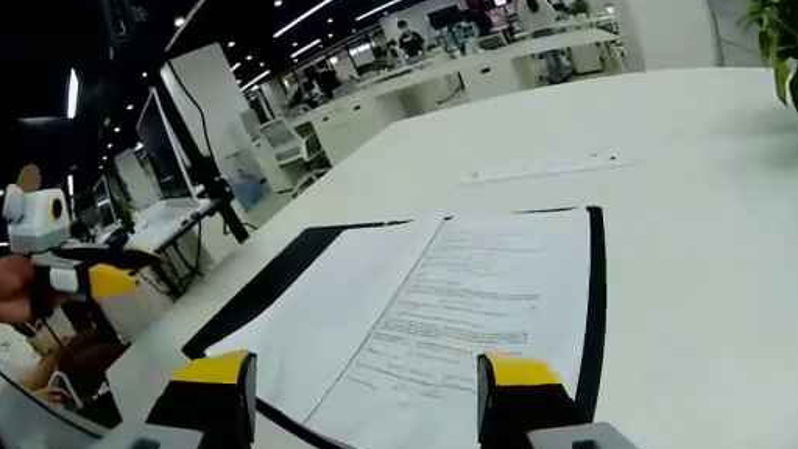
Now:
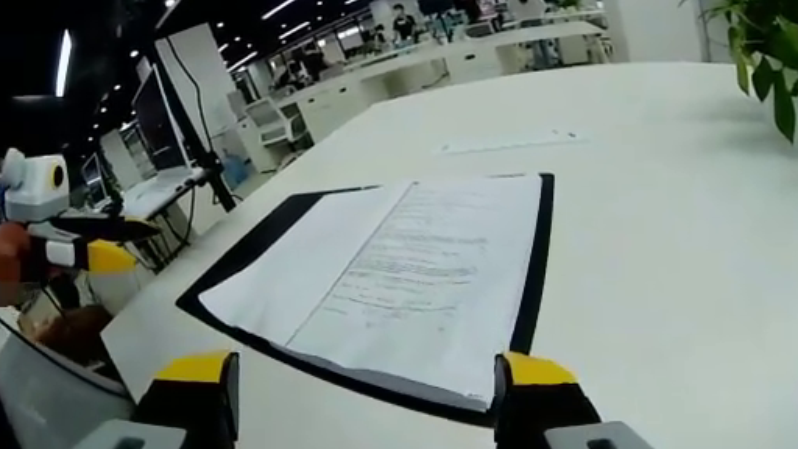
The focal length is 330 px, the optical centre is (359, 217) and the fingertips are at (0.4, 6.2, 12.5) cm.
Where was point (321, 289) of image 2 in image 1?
[345, 352]
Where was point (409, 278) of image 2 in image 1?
[447, 345]
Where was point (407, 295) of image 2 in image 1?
[446, 367]
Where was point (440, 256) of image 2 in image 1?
[483, 317]
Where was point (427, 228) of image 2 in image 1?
[466, 279]
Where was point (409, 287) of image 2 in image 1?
[448, 357]
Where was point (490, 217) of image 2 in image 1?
[537, 265]
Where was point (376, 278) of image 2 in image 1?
[408, 343]
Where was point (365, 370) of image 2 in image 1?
out of view
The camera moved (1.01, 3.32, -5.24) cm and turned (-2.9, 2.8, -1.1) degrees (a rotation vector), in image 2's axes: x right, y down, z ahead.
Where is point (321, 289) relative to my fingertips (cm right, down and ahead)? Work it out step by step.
Match in image 1: (345, 352)
Lens distortion: too large to triangulate
Estimated depth: about 33.8 cm
Right of the camera: about -4.0 cm
Down from the camera: about 7.5 cm
From the fingertips = (right, down, depth) - fingertips = (-4.0, 7.5, 33.8) - (0.4, 6.2, 12.5) = (-4.4, 1.3, 21.3) cm
Between the fingers? no
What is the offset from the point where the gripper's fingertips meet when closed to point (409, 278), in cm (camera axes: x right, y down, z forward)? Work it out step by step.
Match in image 1: (447, 345)
Lens distortion: too large to triangulate
Estimated depth: about 30.2 cm
Right of the camera = (x - centre x) * depth / focal length = (409 - 359) * 30.2 / 330 = 4.6 cm
Down from the camera = (y - centre y) * depth / focal length = (278 - 217) * 30.2 / 330 = 5.6 cm
From the fingertips = (right, down, depth) - fingertips = (4.6, 5.6, 30.2) - (0.4, 6.2, 12.5) = (4.2, -0.6, 17.7) cm
Between the fingers? no
